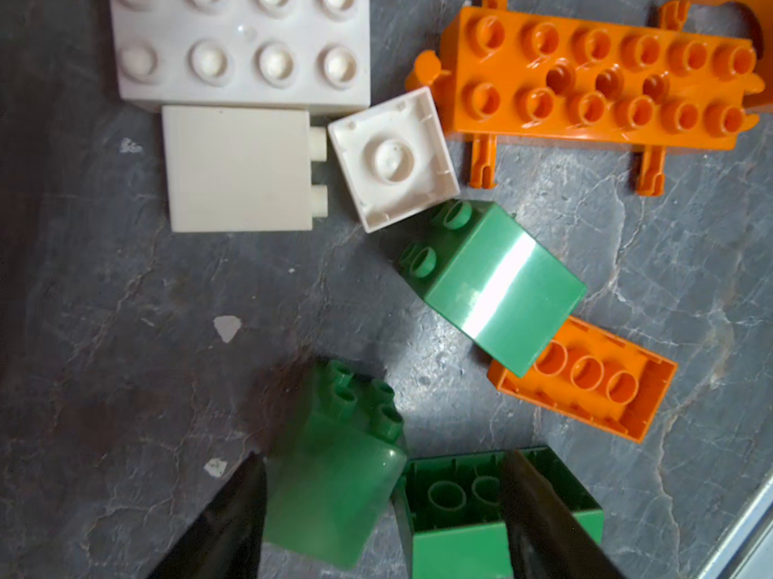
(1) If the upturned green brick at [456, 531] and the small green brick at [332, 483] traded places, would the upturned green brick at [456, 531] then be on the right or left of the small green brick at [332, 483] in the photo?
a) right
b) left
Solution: b
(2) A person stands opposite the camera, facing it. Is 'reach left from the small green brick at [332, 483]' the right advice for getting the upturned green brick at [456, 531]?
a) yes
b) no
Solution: a
